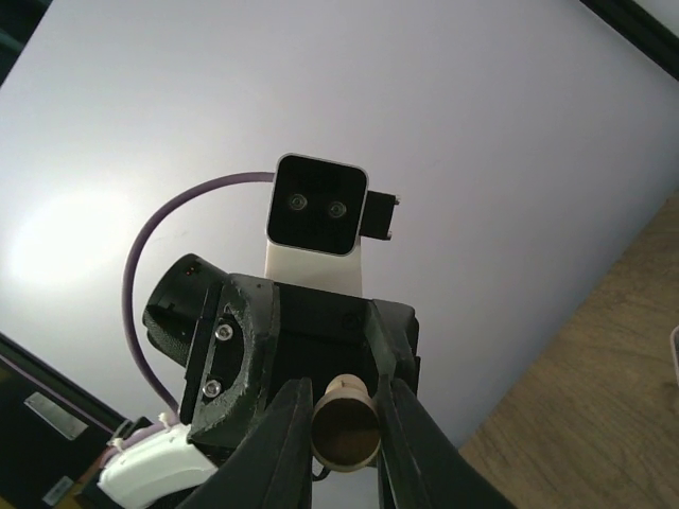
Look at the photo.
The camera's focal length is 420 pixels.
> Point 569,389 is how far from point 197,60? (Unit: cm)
71.3
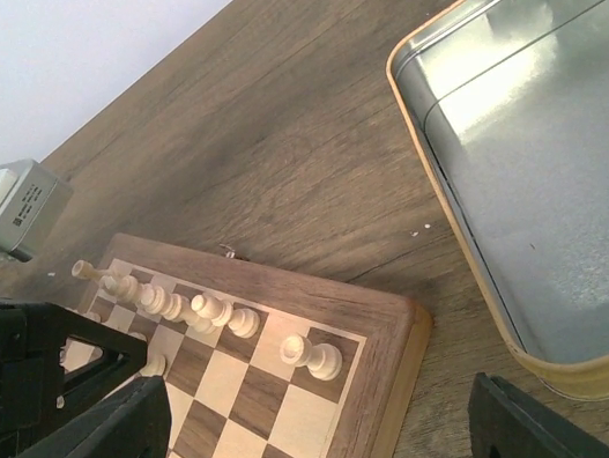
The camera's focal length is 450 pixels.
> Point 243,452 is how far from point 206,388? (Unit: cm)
4.7
